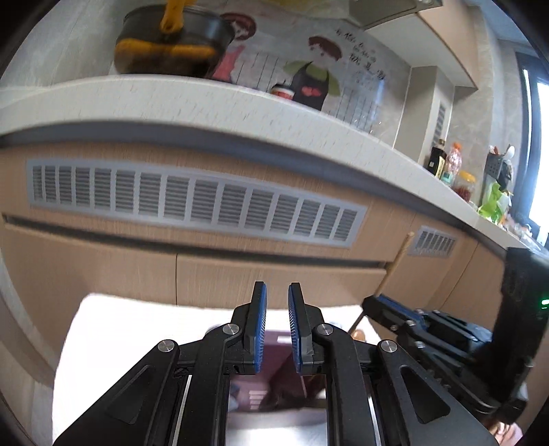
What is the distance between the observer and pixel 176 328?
27.6 cm

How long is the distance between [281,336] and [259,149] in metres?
0.221

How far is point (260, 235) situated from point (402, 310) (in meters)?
0.216

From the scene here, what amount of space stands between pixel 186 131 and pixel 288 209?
0.174 m

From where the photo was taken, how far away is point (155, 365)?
5.3 cm

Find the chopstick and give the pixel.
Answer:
(396, 264)

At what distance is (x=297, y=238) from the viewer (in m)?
0.327

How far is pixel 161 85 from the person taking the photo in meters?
0.162

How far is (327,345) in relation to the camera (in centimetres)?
7.1

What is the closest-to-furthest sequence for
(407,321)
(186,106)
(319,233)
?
(407,321) → (186,106) → (319,233)

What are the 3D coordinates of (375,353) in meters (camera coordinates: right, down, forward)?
(0.040, 0.048, 0.067)

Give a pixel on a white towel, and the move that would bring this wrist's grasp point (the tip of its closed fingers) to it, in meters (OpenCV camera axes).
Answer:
(113, 329), offset (-0.241, 0.111, 0.090)

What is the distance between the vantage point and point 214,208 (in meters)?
0.270

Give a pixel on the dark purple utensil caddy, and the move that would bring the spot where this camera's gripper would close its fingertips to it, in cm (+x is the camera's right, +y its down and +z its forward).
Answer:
(274, 384), offset (0.0, 16.0, 8.9)

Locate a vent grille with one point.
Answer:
(192, 202)

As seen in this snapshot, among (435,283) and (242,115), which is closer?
(242,115)

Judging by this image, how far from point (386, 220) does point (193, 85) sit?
0.381 meters

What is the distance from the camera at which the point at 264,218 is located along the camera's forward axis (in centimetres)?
29.6

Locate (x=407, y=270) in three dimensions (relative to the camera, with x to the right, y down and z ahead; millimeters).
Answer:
(345, 101, 469)

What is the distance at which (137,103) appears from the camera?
163mm
